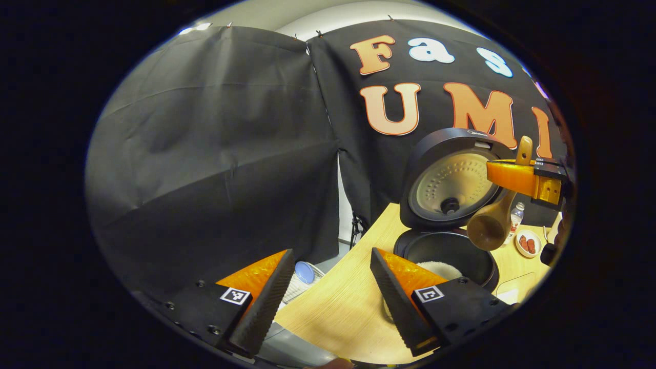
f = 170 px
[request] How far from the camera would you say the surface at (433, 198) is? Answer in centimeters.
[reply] It's about 28.2 centimeters away.
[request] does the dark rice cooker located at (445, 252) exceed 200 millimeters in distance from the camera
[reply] yes
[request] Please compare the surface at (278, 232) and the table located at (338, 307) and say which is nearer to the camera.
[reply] I'd say the table located at (338, 307).
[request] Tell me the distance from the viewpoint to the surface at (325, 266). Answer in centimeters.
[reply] It's roughly 130.1 centimeters from the lens.
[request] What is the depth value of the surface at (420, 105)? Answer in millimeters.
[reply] I'd estimate 615 millimeters.
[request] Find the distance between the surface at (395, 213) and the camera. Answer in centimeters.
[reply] It's 73.5 centimeters away.
